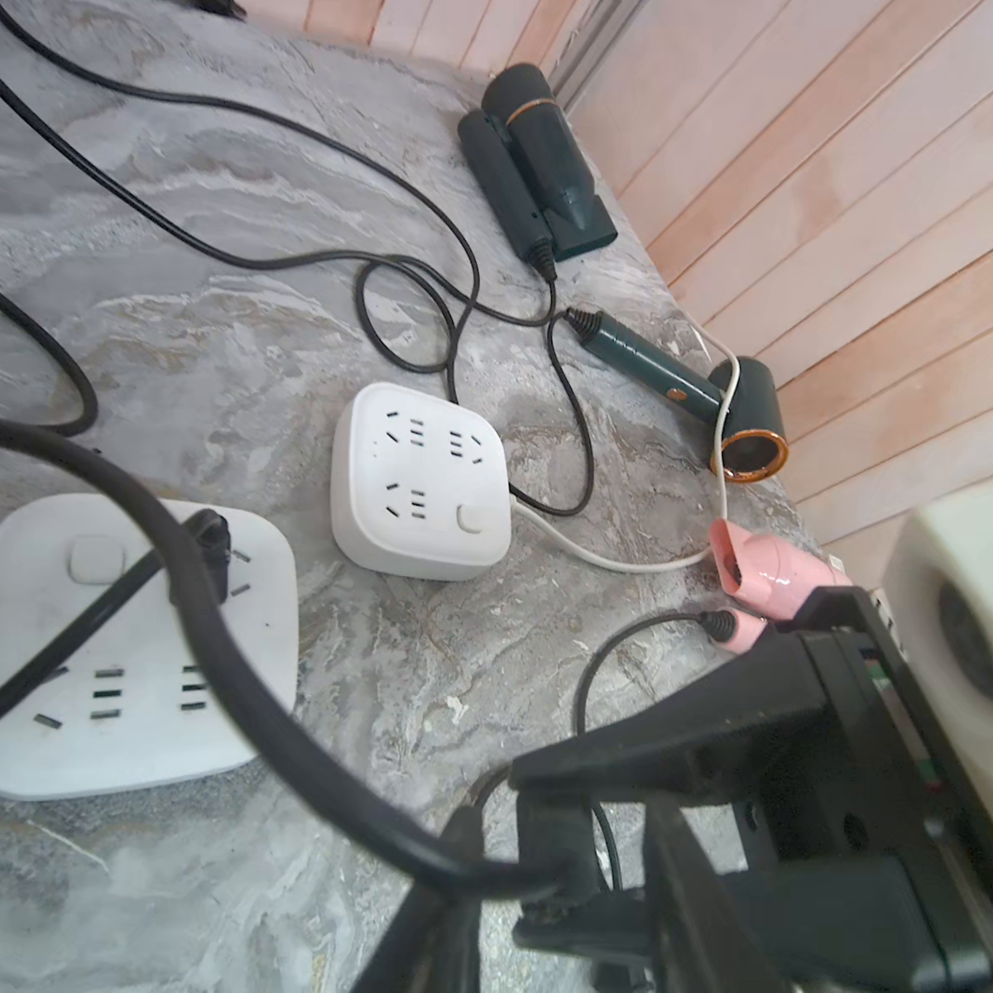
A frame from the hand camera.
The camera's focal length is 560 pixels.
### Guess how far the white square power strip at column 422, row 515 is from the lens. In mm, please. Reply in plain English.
The white square power strip at column 422, row 515 appears at a camera distance of 289 millimeters.

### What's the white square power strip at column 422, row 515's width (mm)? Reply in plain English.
Measured across, the white square power strip at column 422, row 515 comes to 97 millimeters.

